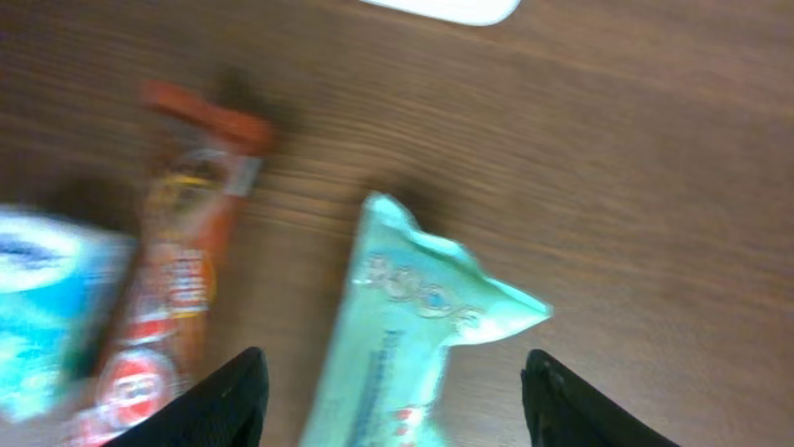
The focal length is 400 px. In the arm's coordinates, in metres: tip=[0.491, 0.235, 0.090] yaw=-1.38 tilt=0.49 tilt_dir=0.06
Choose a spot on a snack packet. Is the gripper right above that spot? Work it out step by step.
Snack packet: at (426, 304)
Going straight down, the gripper lands at: (383, 322)
Error right in the image ≈ 0.016 m
Error up in the image ≈ 0.007 m
Image right, in the arm's axes = (cos(yaw), sin(yaw)) = (cos(-1.38), sin(-1.38)) = (0.190, -0.982)
Image up, in the arm's axes = (-sin(yaw), cos(yaw)) = (0.982, 0.190)
Move = error right · image right + error up · image up = 0.016 · (0.190, -0.982) + 0.007 · (0.982, 0.190) = (0.010, -0.014) m
Target = tip + move = (0.491, 0.235) + (0.010, -0.014) = (0.501, 0.221) m
Length of the move = √(0.010² + (-0.014)²) = 0.017 m
Lined up (within 0.02 m)? 0.017 < 0.02, so yes
